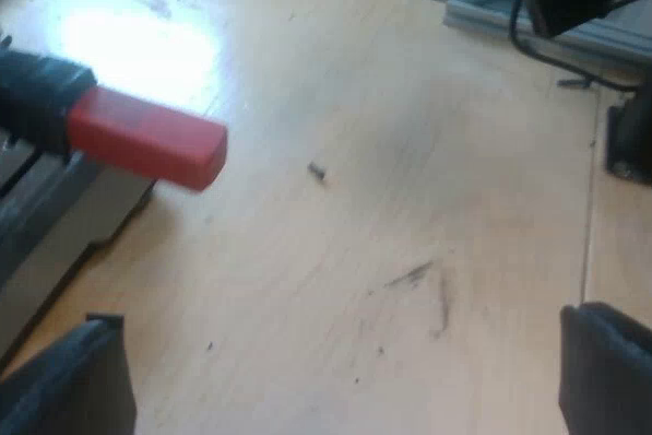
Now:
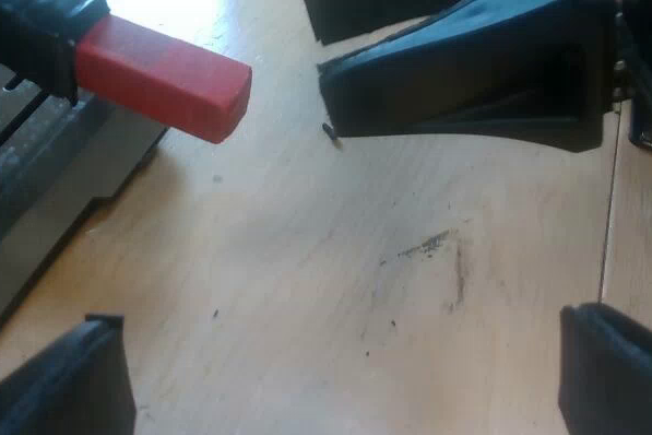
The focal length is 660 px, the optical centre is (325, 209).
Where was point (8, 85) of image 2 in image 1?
[7, 143]
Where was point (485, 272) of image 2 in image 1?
[468, 298]
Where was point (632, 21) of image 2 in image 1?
moved
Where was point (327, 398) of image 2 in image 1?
[318, 425]
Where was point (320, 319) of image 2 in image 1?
[310, 349]
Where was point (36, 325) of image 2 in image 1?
hidden
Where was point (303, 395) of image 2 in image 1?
[295, 422]
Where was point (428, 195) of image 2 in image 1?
[412, 226]
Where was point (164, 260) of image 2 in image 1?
[159, 299]
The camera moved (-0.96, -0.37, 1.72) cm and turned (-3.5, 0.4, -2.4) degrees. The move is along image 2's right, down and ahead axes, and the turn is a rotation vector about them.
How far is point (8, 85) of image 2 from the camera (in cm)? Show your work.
Match in image 1: (7, 143)
Lens distortion: small
With the camera's turn undone = (7, 143) rotated by (3.5, -0.4, 2.4) degrees = (2, 88)
Shift in x = 2 - 8 = -6 px, too small to triangulate
Depth by eye ≈ 31.3 cm
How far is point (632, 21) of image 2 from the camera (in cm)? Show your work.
Match in image 1: it moved, so can't triangulate
Depth by eye ≈ 15.8 cm
